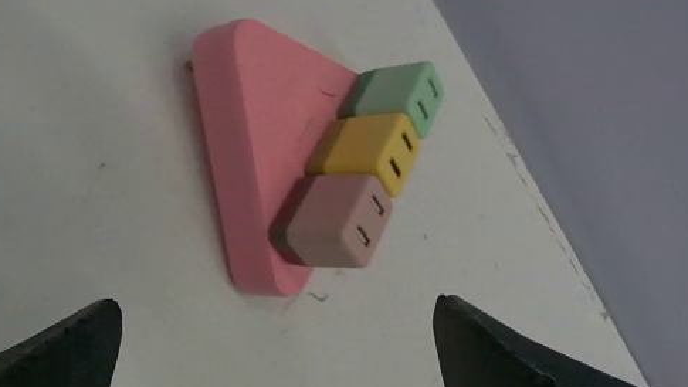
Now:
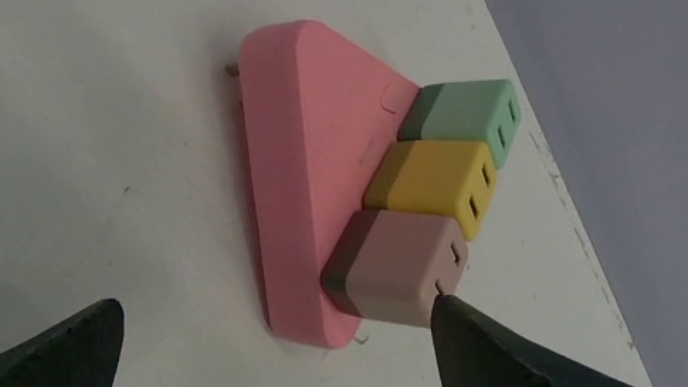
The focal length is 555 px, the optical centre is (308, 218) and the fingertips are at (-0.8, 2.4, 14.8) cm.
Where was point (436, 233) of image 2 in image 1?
[358, 188]
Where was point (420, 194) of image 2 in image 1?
[350, 160]
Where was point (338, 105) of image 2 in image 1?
[276, 89]
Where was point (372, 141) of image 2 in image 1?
[311, 119]
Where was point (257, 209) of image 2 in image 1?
[215, 180]
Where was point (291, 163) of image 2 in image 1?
[238, 139]
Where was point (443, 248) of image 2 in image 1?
[364, 200]
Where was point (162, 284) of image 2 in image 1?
[135, 246]
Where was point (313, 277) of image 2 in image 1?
[262, 233]
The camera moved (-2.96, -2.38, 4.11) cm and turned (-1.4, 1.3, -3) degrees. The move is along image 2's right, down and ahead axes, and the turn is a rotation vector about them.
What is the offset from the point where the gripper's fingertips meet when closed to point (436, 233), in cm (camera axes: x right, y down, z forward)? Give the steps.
Same point in image 1: (358, 188)
Lens distortion: small
With the camera's turn undone = (358, 188) rotated by (1.4, -1.3, 3) degrees = (347, 177)
Parallax in x = 347 - 436 = -89 px
Pixels from centre = 347 - 308 = 39 px
Depth = (focal length · move right - pixels from centre · move ahead) / parallax = (555 · (-2.96) - 39 · 4.11) / (-89) = (-1642.8 - 160.29) / (-89) = -1803.09 / (-89) = 20.3 cm
Right of the camera = (x - centre x) · depth / focal length = (436 - 308) · 20.3 / 555 = 4.7 cm
Down from the camera = (y - centre y) · depth / focal length = (233 - 218) · 20.3 / 555 = 0.5 cm
Offset = (right, down, depth) - fingertips = (4.7, 0.5, 20.3) - (-0.8, 2.4, 14.8) = (5.5, -1.9, 5.5) cm
Between the fingers? no
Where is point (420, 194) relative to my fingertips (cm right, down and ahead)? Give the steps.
Same point in image 1: (350, 160)
Lens distortion: small
With the camera's turn undone = (350, 160) rotated by (1.4, -1.3, 3) degrees = (341, 148)
Parallax in x = 341 - 420 = -79 px
Pixels from centre = 341 - 308 = 33 px
Depth = (focal length · move right - pixels from centre · move ahead) / parallax = (555 · (-2.96) - 33 · 4.11) / (-79) = (-1642.8 - 135.63) / (-79) = -1778.43 / (-79) = 22.5 cm
Right of the camera = (x - centre x) · depth / focal length = (420 - 308) · 22.5 / 555 = 4.5 cm
Down from the camera = (y - centre y) · depth / focal length = (194 - 218) · 22.5 / 555 = -1.0 cm
Offset = (right, down, depth) - fingertips = (4.5, -1.0, 22.5) - (-0.8, 2.4, 14.8) = (5.3, -3.4, 7.7) cm
Between the fingers? no
